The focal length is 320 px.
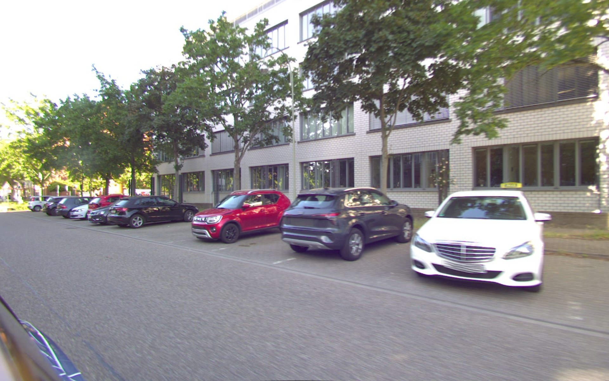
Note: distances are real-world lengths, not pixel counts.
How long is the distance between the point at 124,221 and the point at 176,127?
29.4 feet

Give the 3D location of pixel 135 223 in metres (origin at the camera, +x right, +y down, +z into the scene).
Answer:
(-7.40, 1.51, 14.28)

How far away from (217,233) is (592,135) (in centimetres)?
1501

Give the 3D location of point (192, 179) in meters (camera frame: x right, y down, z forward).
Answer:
(-11.12, -0.95, 32.65)

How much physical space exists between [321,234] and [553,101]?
1343 centimetres

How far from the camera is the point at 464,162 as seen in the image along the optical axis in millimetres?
15666

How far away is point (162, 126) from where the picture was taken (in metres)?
20.2

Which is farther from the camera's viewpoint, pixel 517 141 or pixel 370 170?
pixel 370 170

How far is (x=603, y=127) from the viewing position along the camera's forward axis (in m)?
12.4

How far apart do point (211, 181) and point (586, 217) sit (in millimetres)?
26786

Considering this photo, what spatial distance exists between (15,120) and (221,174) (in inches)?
1048

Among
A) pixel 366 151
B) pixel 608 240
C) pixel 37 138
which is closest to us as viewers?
pixel 608 240

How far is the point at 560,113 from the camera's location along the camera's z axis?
43.4 feet

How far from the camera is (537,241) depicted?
455 centimetres

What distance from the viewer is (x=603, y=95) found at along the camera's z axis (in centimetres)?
1240

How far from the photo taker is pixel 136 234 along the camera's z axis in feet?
40.5

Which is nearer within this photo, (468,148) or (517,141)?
(517,141)

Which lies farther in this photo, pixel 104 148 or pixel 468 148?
pixel 104 148

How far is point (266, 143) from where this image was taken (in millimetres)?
20960

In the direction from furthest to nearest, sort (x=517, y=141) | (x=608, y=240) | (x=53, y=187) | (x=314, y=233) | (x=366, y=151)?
1. (x=53, y=187)
2. (x=366, y=151)
3. (x=517, y=141)
4. (x=608, y=240)
5. (x=314, y=233)

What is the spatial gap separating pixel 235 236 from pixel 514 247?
7390mm

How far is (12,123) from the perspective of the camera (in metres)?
33.5

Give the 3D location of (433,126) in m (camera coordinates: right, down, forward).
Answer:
(7.03, -3.21, 16.59)
